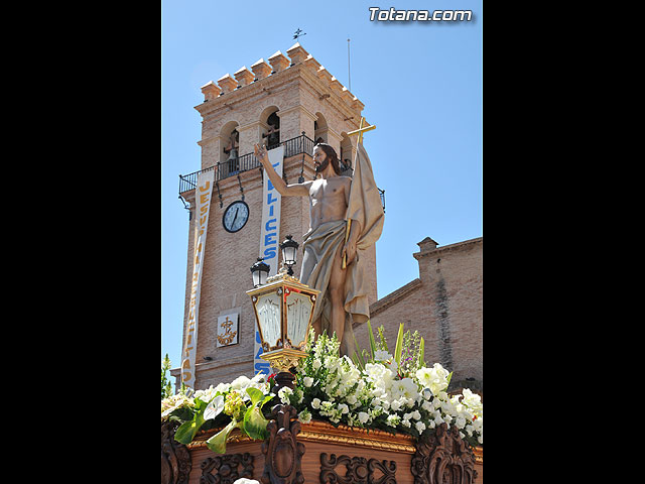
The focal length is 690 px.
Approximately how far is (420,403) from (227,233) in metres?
21.4

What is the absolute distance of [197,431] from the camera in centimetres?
323

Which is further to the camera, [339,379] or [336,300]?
[336,300]

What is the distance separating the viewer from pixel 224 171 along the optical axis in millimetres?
25406

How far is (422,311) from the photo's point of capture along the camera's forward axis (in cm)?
2056

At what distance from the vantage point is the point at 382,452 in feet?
11.0

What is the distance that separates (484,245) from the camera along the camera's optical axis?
2.55 m

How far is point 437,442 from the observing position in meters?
3.60

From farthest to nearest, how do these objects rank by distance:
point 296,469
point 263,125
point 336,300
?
point 263,125
point 336,300
point 296,469

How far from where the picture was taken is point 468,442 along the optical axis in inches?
153

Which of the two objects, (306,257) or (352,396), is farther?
(306,257)

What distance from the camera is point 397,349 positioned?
4.37m

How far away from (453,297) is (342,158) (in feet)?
25.3

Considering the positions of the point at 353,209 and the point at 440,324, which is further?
the point at 440,324

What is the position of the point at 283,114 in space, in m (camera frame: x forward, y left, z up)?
(23.95, 1.34, 4.41)

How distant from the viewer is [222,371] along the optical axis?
74.5 feet

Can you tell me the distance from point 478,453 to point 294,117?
2046cm

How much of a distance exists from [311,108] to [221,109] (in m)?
3.85

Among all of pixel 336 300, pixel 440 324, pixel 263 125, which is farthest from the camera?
pixel 263 125

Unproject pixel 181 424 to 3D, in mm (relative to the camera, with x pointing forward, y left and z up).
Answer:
(3303, 670, -867)

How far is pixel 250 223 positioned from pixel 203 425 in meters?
20.9

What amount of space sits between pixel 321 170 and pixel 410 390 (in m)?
2.70

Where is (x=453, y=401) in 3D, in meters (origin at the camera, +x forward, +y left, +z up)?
(4.01, -0.75, -0.92)
